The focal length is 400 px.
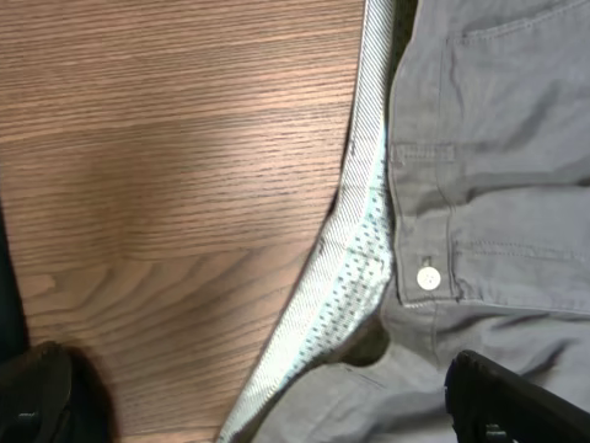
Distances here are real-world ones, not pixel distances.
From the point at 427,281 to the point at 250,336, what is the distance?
12.8 cm

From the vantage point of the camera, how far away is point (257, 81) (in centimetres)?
25.6

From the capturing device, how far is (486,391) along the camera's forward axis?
0.273 ft

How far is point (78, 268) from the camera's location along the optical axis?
251 millimetres

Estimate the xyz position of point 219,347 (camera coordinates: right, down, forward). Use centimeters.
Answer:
(-5.3, 8.8, 27.4)

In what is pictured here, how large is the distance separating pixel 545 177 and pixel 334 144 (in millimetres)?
153

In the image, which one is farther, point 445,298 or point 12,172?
point 445,298

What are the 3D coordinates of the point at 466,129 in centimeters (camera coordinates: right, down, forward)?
(11.6, -6.2, 28.2)

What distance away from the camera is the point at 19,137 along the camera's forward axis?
236 millimetres

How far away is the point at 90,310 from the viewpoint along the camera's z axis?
256 mm

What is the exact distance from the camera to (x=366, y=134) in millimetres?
272

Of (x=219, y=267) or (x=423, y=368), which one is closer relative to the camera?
(x=219, y=267)

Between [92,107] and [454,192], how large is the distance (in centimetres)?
24.7

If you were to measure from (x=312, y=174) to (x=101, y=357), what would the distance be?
0.624ft

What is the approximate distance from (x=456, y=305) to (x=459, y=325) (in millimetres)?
14

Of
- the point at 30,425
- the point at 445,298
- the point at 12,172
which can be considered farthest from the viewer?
the point at 445,298

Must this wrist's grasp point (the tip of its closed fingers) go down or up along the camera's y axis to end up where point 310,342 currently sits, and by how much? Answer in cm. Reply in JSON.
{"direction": "down", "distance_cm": 5.1}

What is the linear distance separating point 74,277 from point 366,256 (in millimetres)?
197

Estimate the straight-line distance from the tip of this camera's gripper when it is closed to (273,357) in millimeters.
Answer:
196

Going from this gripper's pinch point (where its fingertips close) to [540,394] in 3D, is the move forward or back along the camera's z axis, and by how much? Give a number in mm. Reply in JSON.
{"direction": "back", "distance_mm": 21}

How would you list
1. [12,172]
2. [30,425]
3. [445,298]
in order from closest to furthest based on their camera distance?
[30,425] → [12,172] → [445,298]

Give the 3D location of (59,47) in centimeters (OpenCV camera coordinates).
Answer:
(-14.6, -10.8, 23.4)

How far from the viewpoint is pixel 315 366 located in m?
0.286

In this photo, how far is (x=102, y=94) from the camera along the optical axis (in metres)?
0.241

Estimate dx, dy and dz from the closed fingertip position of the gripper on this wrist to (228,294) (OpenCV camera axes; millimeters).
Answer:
(-37, 16, 176)

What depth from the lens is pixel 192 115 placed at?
9.92 inches

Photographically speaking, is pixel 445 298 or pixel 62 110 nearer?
pixel 62 110
